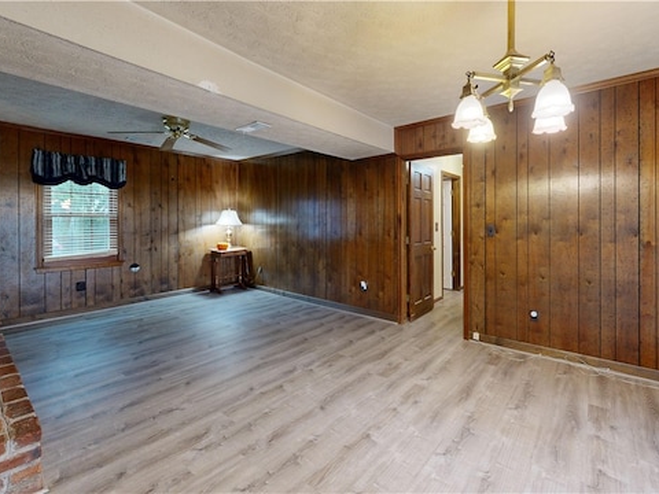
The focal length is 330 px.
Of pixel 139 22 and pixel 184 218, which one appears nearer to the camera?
pixel 139 22

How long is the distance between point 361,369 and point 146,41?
2790 mm

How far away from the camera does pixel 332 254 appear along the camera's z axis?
5056 mm

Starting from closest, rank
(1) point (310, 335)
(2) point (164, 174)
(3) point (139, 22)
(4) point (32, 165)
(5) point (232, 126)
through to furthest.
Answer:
(3) point (139, 22), (5) point (232, 126), (1) point (310, 335), (4) point (32, 165), (2) point (164, 174)

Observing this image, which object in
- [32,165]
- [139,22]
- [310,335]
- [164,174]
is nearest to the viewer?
[139,22]

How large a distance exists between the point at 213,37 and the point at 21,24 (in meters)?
0.92

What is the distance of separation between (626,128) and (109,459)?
4.29m

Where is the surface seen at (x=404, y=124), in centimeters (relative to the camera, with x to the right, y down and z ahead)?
(91, -147, 384)

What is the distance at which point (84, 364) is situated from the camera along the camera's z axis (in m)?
3.22

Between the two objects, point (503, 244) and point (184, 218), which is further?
point (184, 218)

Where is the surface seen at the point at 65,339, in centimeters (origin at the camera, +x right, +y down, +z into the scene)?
(-292, 103, 393)

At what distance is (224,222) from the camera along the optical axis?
20.3ft

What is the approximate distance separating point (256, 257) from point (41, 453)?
4.78 metres

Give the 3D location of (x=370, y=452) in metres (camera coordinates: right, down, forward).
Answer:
(0.24, 1.17, 1.86)

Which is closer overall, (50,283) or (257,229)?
(50,283)

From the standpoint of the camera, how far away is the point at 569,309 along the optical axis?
9.31 feet

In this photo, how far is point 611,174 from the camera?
2.58 metres

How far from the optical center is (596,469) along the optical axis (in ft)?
5.25

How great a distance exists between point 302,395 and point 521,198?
2696 mm

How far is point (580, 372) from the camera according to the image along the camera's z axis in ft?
8.68

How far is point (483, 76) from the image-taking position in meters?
1.44

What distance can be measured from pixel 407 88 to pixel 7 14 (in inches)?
96.8

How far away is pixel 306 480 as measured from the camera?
5.51ft
